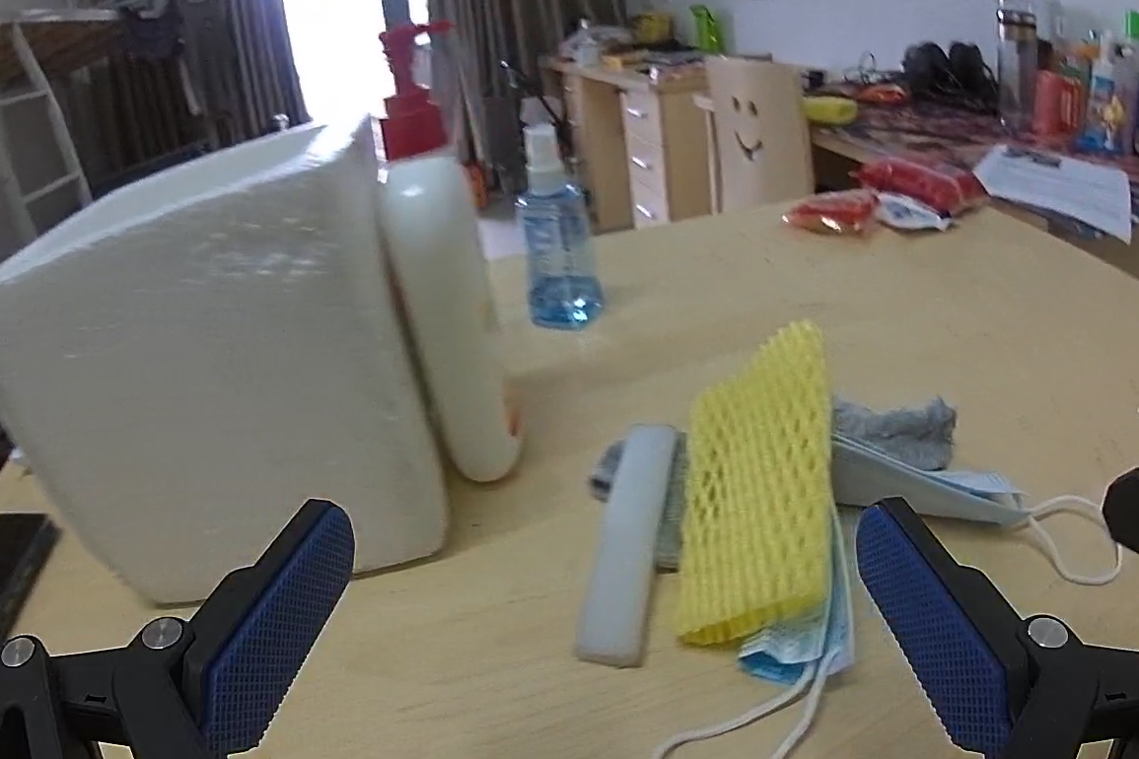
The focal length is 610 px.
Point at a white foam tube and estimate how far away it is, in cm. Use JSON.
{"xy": [611, 624], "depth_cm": 18.8}
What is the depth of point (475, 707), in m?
0.170
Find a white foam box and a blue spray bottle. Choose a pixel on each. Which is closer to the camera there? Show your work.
White foam box: at (190, 357), depth ≈ 16.3 cm
Blue spray bottle: at (562, 282), depth ≈ 38.2 cm
Depths: 16.3 < 38.2
Closer to the camera: white foam box
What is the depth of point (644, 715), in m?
0.164
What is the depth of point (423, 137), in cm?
21.9
